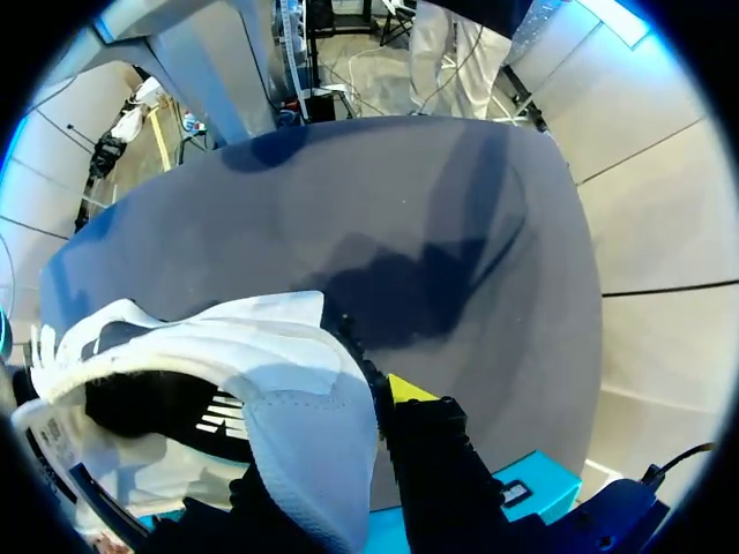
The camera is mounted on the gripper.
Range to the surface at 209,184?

Approx. 11.7 in.

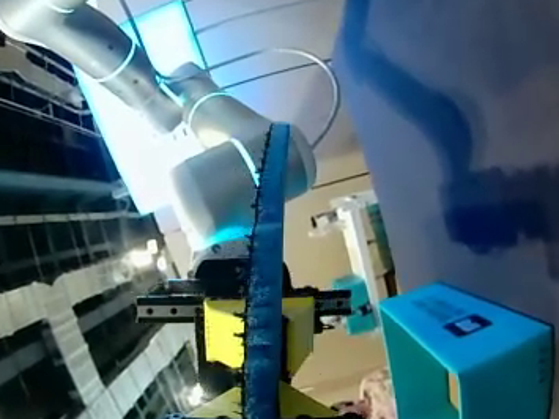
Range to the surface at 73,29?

Approx. 14.0 in.

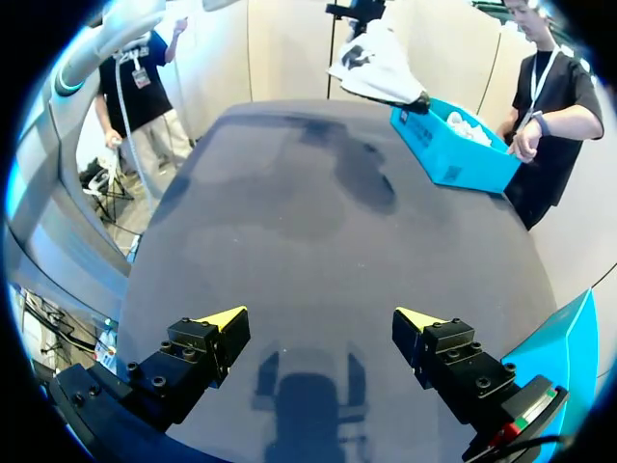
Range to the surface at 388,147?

Approx. 19.9 in.

